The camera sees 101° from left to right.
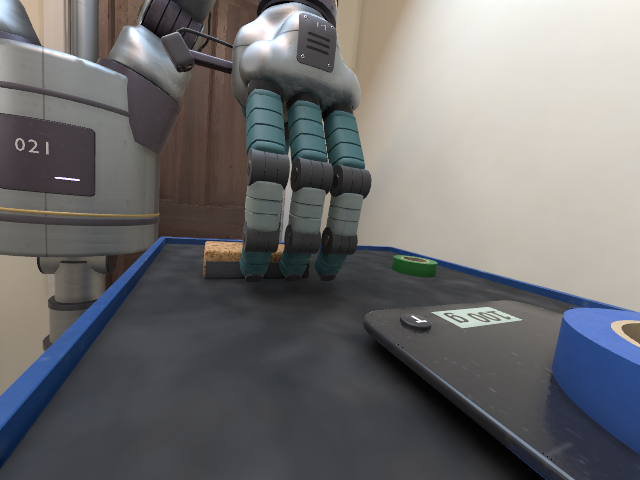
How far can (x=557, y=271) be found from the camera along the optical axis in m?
0.539

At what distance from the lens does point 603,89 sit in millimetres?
488

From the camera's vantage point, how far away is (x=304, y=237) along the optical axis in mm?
223

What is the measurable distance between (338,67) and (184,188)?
40.85 inches

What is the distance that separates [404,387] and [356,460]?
4.8cm

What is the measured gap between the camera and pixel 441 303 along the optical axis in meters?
0.259

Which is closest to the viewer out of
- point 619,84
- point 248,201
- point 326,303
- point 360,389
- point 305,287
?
point 360,389

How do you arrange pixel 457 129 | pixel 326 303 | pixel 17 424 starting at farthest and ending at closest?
pixel 457 129
pixel 326 303
pixel 17 424

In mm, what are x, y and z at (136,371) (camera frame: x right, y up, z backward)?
(-81, -58, -118)

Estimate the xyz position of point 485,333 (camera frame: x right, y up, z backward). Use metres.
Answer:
(0.096, -0.054, -0.153)

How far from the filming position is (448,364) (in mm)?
116

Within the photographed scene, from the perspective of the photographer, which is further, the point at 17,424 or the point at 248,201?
the point at 248,201

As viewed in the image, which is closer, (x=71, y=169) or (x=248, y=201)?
(x=248, y=201)

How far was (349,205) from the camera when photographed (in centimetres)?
22.9

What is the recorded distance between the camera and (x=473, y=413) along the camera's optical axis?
9.1 centimetres

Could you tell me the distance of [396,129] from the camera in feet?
3.314

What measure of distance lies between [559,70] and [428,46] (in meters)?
0.461

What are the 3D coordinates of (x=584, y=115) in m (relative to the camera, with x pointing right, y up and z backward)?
(0.509, 0.240, -0.511)

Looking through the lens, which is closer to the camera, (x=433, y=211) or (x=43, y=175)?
(x=43, y=175)

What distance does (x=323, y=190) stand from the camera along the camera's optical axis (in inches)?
8.58

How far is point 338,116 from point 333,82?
2.8 cm

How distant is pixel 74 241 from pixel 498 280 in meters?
0.805

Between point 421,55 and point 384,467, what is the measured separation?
3.714 ft
